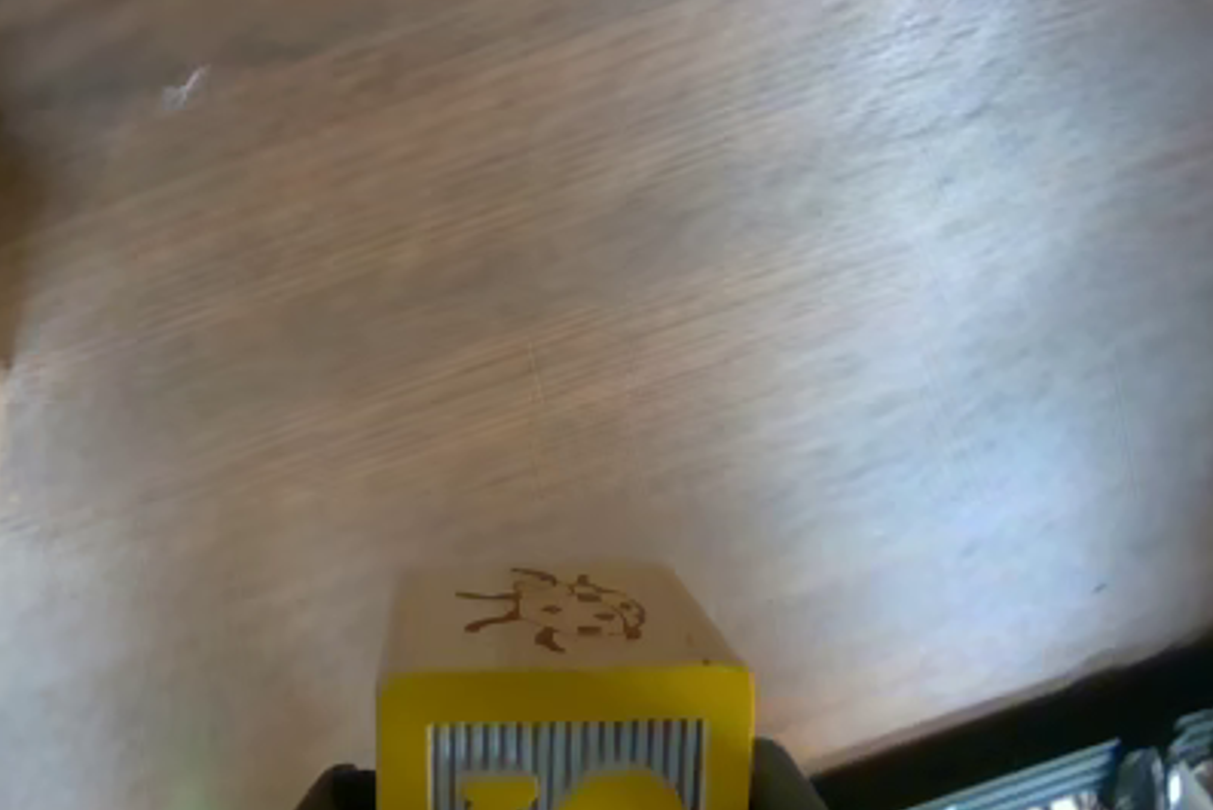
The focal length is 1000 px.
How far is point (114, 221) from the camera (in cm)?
12.3
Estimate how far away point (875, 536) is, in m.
0.229
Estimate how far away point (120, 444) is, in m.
0.152
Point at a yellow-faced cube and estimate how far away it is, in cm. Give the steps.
Position in the image: (566, 689)
Edge pixels: (380, 787), (747, 787)
Span in the image = 747 - 380 = 367 px
Physical span ≈ 2.9 cm
Distance from the camera = focal length · physical span / span in the image = 1000 · 2.9 / 367 = 7.9 cm
